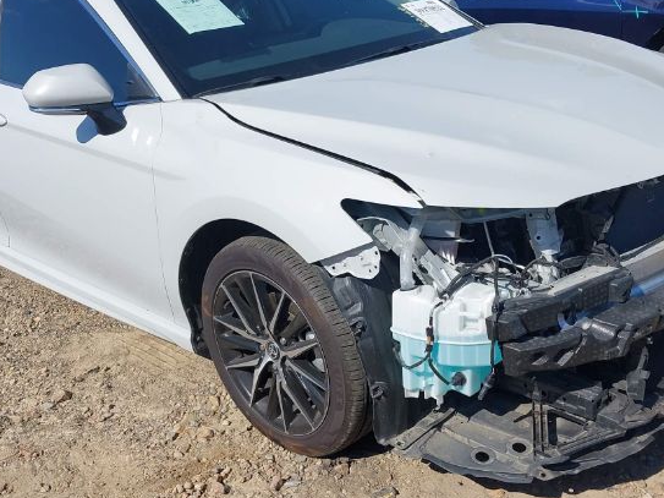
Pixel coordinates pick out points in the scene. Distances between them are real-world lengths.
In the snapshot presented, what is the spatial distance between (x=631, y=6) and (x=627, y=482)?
14.6ft

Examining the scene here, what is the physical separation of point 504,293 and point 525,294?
0.06 m

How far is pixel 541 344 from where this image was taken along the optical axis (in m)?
2.50

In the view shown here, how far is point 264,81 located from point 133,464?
1.53 meters

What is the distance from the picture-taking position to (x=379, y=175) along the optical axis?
2.64 metres

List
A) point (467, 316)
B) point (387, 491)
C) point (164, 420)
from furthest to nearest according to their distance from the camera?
point (164, 420)
point (387, 491)
point (467, 316)

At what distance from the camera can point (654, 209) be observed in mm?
2981

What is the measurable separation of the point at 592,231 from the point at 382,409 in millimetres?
854

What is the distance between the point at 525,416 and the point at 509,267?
503mm

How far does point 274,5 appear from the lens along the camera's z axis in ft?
12.3

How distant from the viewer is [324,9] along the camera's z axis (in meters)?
3.87

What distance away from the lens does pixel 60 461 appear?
3429 millimetres

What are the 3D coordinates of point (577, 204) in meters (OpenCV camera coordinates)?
(0.76, -0.14, 2.74)

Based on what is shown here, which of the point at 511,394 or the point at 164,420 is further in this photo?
the point at 164,420

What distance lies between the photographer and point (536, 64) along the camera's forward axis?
3.47 meters

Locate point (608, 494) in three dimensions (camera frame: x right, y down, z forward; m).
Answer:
(0.90, 0.80, 2.91)

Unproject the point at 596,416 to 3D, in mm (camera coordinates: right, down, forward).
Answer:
(783, 497, 2634)

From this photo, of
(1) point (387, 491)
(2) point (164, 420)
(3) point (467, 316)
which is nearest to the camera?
(3) point (467, 316)

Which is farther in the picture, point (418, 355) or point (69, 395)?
point (69, 395)

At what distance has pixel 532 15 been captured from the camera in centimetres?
676

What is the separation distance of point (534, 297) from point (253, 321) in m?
1.06

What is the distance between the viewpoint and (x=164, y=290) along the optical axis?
3.42 meters

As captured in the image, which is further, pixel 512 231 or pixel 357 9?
pixel 357 9
